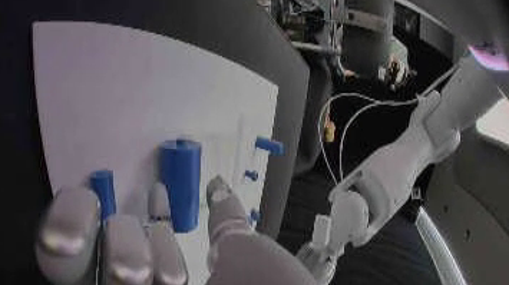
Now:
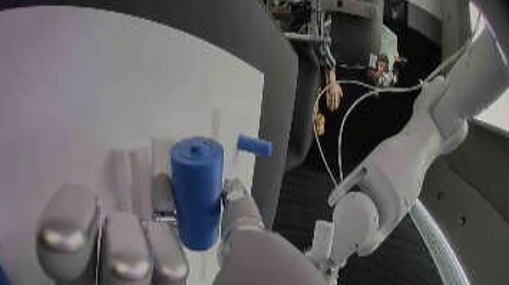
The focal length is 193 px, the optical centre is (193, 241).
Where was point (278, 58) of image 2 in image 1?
[290, 68]
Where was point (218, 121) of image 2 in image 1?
[243, 124]
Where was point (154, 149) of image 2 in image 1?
[200, 138]
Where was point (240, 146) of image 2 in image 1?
[256, 146]
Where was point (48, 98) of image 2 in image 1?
[143, 91]
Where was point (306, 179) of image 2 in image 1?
[314, 185]
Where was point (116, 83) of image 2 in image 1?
[182, 89]
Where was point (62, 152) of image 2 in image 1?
[148, 128]
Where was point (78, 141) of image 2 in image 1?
[158, 123]
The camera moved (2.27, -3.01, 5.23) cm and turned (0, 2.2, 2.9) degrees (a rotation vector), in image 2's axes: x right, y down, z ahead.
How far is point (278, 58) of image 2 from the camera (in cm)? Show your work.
Match in image 1: (290, 68)
Lens distortion: too large to triangulate
Depth ≈ 29.2 cm
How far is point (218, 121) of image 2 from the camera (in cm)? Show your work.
Match in image 1: (243, 124)
Lens distortion: too large to triangulate
Depth ≈ 17.7 cm
